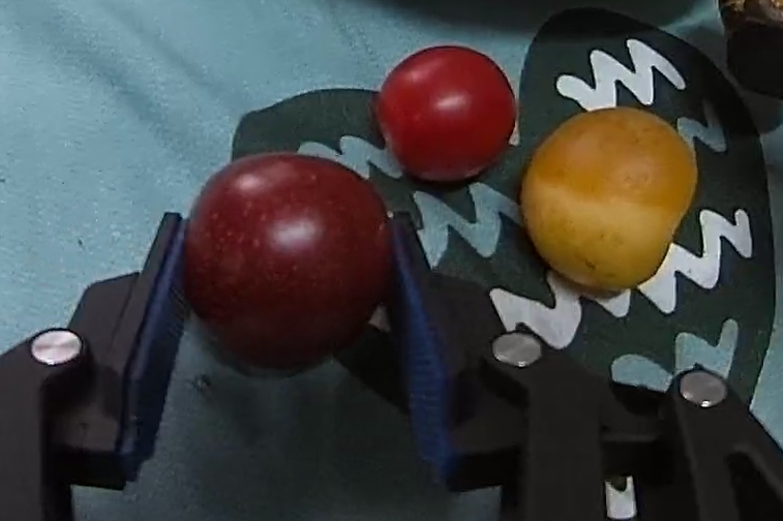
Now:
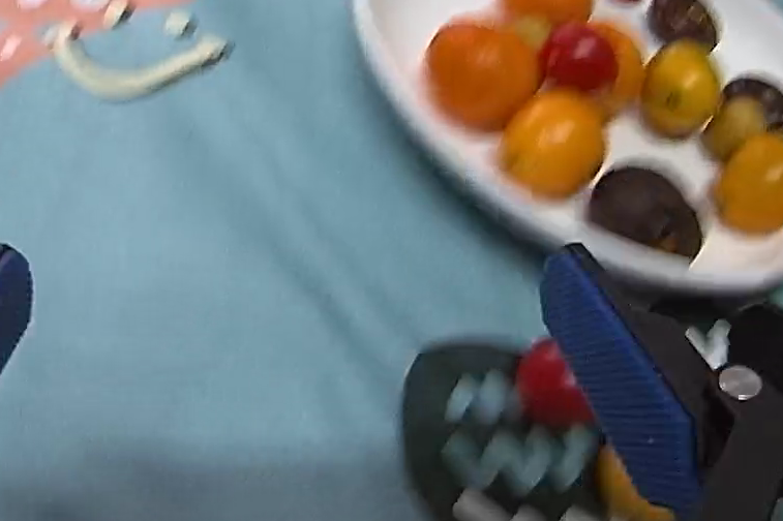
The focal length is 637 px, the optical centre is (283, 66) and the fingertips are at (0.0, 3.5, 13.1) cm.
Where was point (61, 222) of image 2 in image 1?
out of view
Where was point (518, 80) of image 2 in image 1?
out of view
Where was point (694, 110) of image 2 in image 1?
out of view
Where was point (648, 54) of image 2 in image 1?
out of view
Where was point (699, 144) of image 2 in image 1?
out of view
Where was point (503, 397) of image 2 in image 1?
[371, 152]
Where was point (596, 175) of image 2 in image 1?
out of view
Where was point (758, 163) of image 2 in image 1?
out of view
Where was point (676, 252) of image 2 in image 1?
out of view
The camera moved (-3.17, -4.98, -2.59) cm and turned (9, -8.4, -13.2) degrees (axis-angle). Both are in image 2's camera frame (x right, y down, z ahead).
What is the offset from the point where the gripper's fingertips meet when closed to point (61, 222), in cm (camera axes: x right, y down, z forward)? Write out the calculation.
Same point in image 1: out of view, so can't triangulate
Depth by eye ~ 20.0 cm
Right of the camera ~ -7.4 cm
Down from the camera ~ 5.3 cm
Offset = (right, down, depth) - fingertips = (-7.4, 5.3, 20.0) - (0.0, 3.5, 13.1) = (-7.4, 1.8, 6.9) cm
Between the fingers? no
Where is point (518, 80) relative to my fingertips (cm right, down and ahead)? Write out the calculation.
Same point in image 1: out of view, so can't triangulate
Depth by eye ~ 21.6 cm
Right of the camera ~ 8.4 cm
Down from the camera ~ 0.5 cm
Offset = (right, down, depth) - fingertips = (8.4, 0.5, 21.6) - (0.0, 3.5, 13.1) = (8.4, -3.0, 8.5) cm
Between the fingers? no
